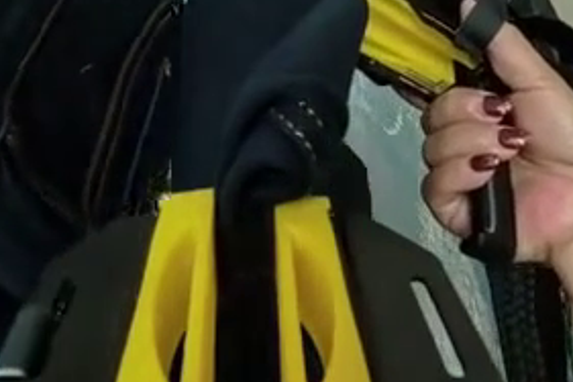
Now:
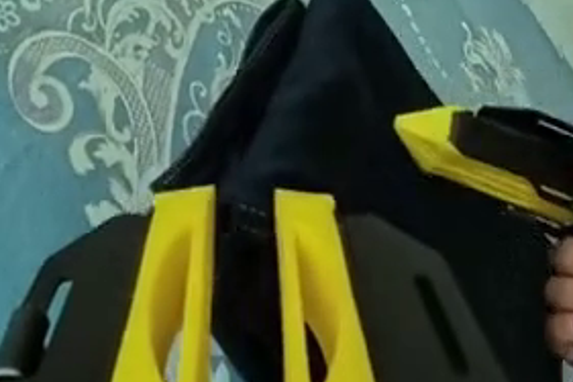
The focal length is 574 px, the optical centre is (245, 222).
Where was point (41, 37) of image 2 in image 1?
out of view
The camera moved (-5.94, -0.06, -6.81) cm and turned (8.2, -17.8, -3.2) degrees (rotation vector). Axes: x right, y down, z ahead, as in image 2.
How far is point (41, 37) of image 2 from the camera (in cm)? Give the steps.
In image 1: out of view, so can't triangulate
Depth ≈ 39.1 cm
